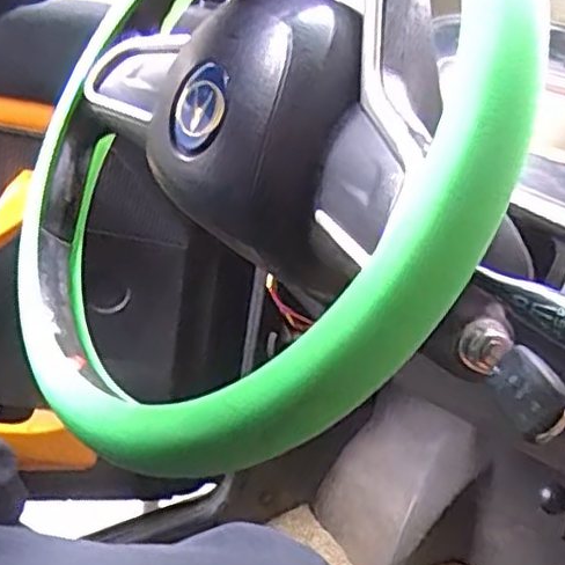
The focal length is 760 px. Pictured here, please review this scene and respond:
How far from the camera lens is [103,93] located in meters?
0.506

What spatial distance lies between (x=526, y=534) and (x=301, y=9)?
0.793 meters

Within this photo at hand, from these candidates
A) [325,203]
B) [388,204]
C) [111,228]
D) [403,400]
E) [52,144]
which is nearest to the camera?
[388,204]

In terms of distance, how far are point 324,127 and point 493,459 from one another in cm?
70.4

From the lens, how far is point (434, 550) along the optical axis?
103.3 cm

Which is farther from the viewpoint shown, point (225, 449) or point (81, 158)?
point (81, 158)

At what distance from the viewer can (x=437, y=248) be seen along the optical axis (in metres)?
0.288

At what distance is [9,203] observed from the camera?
0.821 m

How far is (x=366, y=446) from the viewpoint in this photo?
1.085 m

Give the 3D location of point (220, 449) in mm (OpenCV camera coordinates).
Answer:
(-27, 73, 335)

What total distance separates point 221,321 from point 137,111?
48.3 centimetres

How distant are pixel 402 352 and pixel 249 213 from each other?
123 millimetres

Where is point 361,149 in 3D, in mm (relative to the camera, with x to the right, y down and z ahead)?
(36, -61, 345)

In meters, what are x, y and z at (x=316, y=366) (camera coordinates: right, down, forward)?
(0.013, 0.033, 0.304)

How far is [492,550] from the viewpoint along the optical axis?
99.9 centimetres

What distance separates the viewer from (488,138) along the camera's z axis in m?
0.284

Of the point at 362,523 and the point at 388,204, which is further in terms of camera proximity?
the point at 362,523

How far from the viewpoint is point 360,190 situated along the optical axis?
331 mm

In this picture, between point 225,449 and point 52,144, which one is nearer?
point 225,449

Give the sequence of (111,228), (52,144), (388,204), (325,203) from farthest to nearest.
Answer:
(111,228) > (52,144) > (325,203) > (388,204)

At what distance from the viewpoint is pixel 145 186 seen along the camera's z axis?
82.8cm

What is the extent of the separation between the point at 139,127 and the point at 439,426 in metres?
0.654

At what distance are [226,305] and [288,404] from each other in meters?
0.626
